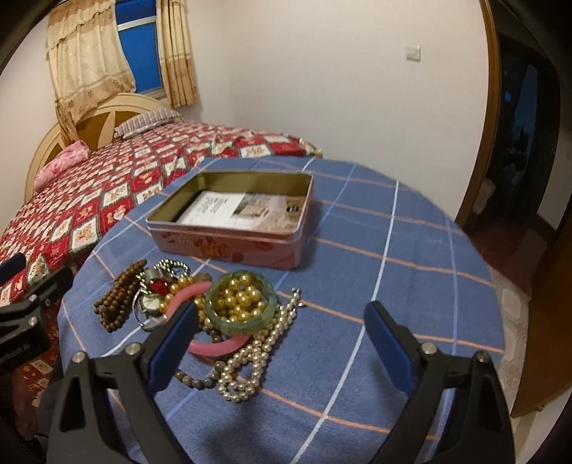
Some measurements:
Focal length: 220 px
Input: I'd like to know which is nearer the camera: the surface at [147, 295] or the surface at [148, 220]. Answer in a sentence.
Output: Of the surface at [147, 295] and the surface at [148, 220], the one in front from the camera's view is the surface at [147, 295].
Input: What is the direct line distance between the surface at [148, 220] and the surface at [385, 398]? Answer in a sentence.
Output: The distance separating the surface at [148, 220] and the surface at [385, 398] is roughly 316mm.
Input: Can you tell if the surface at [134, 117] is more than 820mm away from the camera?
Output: Yep.
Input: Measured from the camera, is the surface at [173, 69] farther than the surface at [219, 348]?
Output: Yep.
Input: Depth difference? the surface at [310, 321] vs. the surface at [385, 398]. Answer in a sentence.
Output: Measured from the camera, the surface at [310, 321] sits behind the surface at [385, 398] by 63mm.
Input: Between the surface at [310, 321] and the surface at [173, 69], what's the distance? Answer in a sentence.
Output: distance from the surface at [310, 321] to the surface at [173, 69] is roughly 2425mm
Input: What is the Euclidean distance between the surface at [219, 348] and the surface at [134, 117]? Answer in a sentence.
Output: A straight line from the surface at [219, 348] to the surface at [134, 117] would be 2156mm long.
